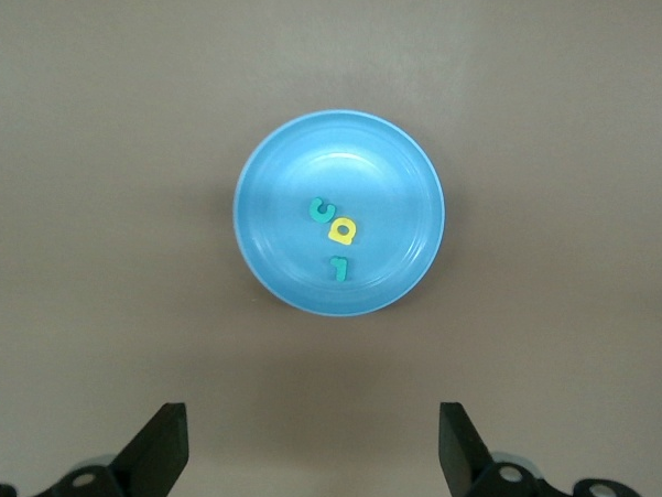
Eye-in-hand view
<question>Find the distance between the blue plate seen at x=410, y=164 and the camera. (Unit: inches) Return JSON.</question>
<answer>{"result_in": 15.8}</answer>
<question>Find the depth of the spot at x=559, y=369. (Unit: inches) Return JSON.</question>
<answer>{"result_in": 18.3}</answer>
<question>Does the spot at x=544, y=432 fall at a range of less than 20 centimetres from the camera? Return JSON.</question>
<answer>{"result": false}</answer>
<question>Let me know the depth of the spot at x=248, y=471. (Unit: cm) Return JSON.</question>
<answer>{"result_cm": 51.3}</answer>
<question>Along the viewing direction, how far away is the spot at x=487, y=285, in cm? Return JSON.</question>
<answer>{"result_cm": 44.1}</answer>
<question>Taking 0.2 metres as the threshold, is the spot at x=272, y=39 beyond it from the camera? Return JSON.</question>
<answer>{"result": true}</answer>
